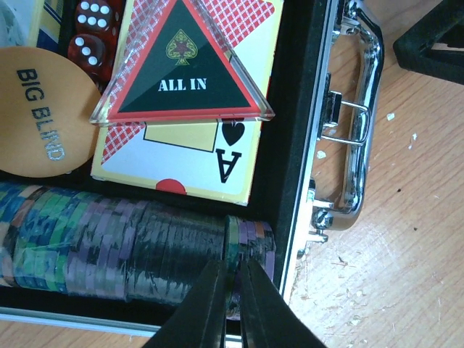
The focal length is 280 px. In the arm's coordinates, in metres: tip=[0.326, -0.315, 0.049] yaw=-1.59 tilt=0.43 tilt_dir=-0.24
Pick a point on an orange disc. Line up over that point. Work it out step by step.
Orange disc: at (48, 101)
Where the gripper would land: (233, 278)
Gap right in the image ≈ -0.066 m
Gap up in the image ≈ 0.063 m
Image right, in the arm's axes = (cos(yaw), sin(yaw)) = (cos(-1.59), sin(-1.59)) = (-0.019, -1.000)
Image up, in the arm's axes = (-sin(yaw), cos(yaw)) = (1.000, -0.019)
Move = gap right * image right + gap up * image up = -0.066 * (-0.019, -1.000) + 0.063 * (1.000, -0.019) = (0.064, 0.065) m
New position = tip + move = (0.326, -0.315) + (0.064, 0.065) = (0.390, -0.250) m
Distance to move = sqrt(0.064^2 + 0.065^2) = 0.091 m
Lined up before the move (within 0.02 m)? 0.091 >= 0.02, so no
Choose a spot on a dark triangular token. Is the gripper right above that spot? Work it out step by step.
Dark triangular token: at (184, 77)
Where the gripper would land: (233, 278)
Gap right in the image ≈ -0.016 m
Gap up in the image ≈ 0.072 m
Image right, in the arm's axes = (cos(yaw), sin(yaw)) = (cos(-1.59), sin(-1.59)) = (-0.019, -1.000)
Image up, in the arm's axes = (-sin(yaw), cos(yaw)) = (1.000, -0.019)
Move = gap right * image right + gap up * image up = -0.016 * (-0.019, -1.000) + 0.072 * (1.000, -0.019) = (0.072, 0.015) m
New position = tip + move = (0.326, -0.315) + (0.072, 0.015) = (0.398, -0.300) m
Distance to move = sqrt(0.072^2 + 0.015^2) = 0.074 m
Lined up (within 0.02 m)? 0.074 >= 0.02, so no
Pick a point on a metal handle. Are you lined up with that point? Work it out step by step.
Metal handle: at (358, 22)
Where the gripper would land: (233, 278)
Gap right in the image ≈ 0.059 m
Gap up in the image ≈ 0.102 m
Image right, in the arm's axes = (cos(yaw), sin(yaw)) = (cos(-1.59), sin(-1.59)) = (-0.019, -1.000)
Image up, in the arm's axes = (-sin(yaw), cos(yaw)) = (1.000, -0.019)
Move = gap right * image right + gap up * image up = 0.059 * (-0.019, -1.000) + 0.102 * (1.000, -0.019) = (0.101, -0.061) m
New position = tip + move = (0.326, -0.315) + (0.101, -0.061) = (0.427, -0.376) m
Distance to move = sqrt(0.101^2 + (-0.061)^2) = 0.118 m
Lined up (within 0.02 m)? 0.118 >= 0.02, so no
